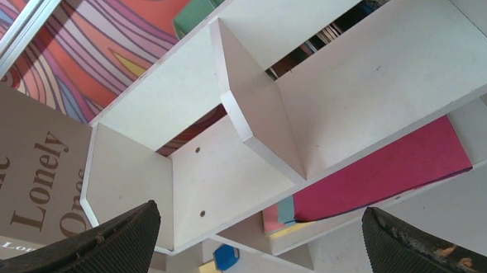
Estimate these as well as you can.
Q: Which way is the bookshelf at (427, 57) from the fingertips, left or right, and how far? Reply in plain English.
A: 141 mm right, approximately.
Q: would 77 mm of forward travel leave the gripper short of the bookshelf at (427, 57)
A: yep
